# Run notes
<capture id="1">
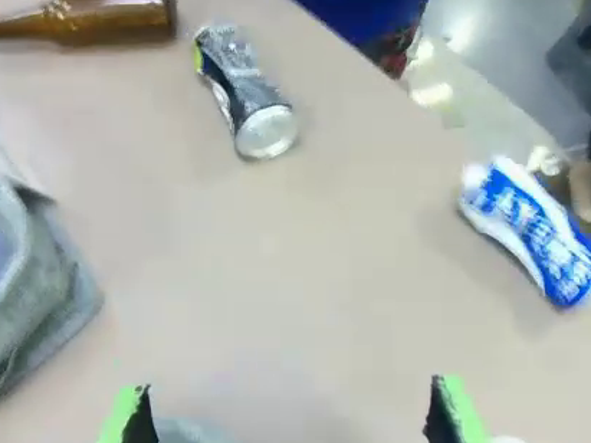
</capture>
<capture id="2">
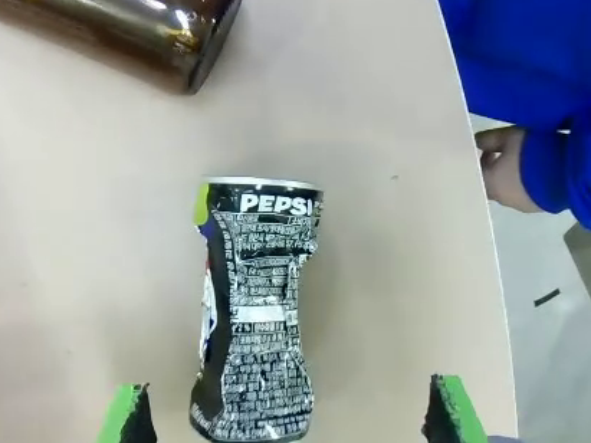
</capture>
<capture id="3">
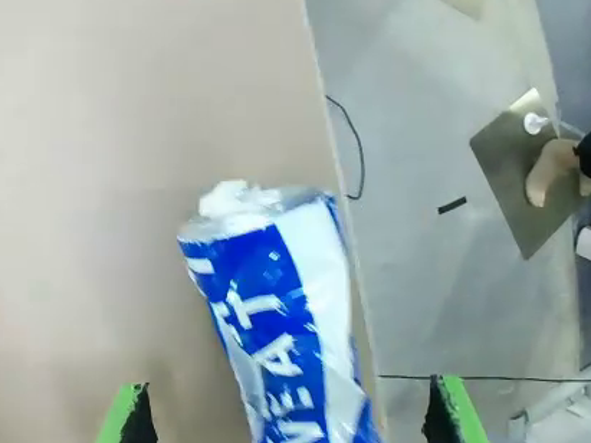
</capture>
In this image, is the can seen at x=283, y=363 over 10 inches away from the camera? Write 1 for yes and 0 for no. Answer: 0
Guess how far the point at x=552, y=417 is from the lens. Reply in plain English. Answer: I'd estimate 55 inches.
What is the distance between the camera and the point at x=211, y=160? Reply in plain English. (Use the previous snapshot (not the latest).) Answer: 9 inches, roughly.
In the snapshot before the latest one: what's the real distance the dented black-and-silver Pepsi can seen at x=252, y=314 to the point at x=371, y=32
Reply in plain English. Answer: Approximately 6 inches.
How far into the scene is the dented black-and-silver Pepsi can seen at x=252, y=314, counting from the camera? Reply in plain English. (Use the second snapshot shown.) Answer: 8 inches, roughly.
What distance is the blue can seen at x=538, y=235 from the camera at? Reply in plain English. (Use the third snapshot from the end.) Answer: About 14 inches.
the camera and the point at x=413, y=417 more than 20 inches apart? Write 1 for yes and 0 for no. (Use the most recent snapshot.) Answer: 1
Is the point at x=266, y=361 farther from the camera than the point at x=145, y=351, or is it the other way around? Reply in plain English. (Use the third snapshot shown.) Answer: The more distant is the point at x=145, y=351.
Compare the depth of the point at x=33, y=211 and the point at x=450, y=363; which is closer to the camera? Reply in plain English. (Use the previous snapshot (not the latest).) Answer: Pretty sure it's the point at x=33, y=211.
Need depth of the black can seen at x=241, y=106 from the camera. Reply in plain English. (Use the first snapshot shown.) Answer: 15 inches or so.
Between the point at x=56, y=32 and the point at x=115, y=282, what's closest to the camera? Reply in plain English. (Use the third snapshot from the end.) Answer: Going with the point at x=115, y=282.
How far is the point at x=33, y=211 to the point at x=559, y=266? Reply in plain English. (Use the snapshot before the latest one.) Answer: Looks like 51 inches.
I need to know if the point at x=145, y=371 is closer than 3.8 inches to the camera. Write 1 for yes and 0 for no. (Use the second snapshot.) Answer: 0
